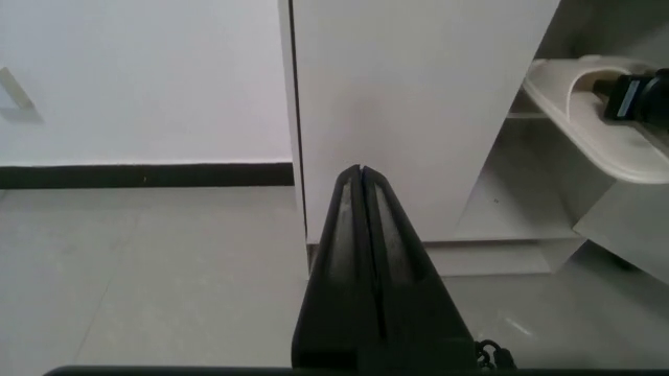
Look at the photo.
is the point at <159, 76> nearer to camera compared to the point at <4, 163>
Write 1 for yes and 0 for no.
1
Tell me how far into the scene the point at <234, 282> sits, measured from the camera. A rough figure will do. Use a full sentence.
The point at <234, 282> lies at roughly 58 centimeters from the camera.
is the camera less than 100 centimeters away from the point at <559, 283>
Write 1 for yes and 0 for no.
1
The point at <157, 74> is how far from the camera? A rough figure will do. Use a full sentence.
The photo places the point at <157, 74> at a depth of 53 centimeters.
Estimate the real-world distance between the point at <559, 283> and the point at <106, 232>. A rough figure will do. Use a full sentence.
Measured in 3D, the distance from the point at <559, 283> to the point at <106, 232> is 85 centimeters.
